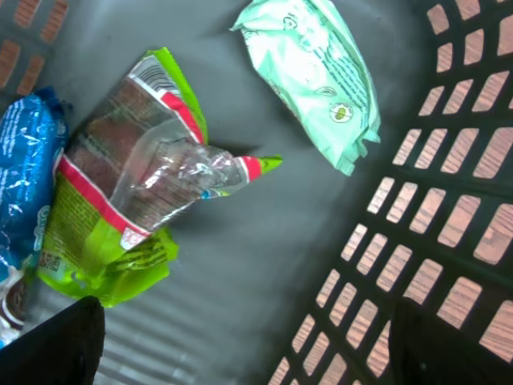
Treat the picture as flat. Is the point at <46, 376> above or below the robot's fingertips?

below

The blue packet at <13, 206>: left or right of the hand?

left

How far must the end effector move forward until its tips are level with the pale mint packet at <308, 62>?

15 cm

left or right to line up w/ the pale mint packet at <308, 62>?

right

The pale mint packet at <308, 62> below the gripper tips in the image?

no

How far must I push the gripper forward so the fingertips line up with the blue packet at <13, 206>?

10 cm

